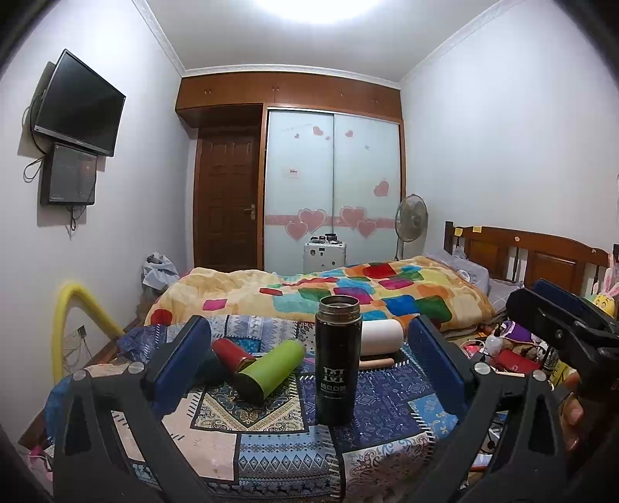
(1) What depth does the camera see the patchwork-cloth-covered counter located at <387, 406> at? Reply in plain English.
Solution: About 334 mm.
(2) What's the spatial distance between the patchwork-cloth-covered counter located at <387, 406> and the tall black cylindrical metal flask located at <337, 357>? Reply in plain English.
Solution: Roughly 176 mm.
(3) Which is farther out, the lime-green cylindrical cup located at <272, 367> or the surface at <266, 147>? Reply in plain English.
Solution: The surface at <266, 147>.
